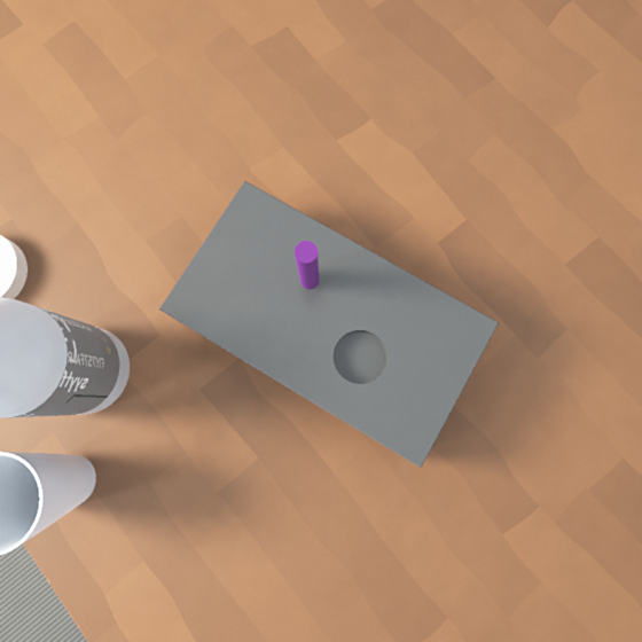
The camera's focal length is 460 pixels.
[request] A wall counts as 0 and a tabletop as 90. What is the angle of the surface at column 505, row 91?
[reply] 90 degrees
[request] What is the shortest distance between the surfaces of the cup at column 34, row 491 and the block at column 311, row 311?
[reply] 9.6 cm
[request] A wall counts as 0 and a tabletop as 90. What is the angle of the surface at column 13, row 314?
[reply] 32 degrees
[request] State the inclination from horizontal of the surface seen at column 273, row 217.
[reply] 0 degrees
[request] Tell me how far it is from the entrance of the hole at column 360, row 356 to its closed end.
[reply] 0.7 cm
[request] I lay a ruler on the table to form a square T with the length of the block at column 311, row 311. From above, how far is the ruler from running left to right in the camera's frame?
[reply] 56 degrees
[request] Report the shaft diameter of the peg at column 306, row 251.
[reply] 1.1 cm
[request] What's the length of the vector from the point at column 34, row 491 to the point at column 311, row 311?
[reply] 19.7 cm
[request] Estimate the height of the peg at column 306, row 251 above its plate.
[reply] 4.9 cm
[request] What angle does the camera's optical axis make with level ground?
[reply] 80 degrees
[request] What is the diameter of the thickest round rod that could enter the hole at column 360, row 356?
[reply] 3.0 cm
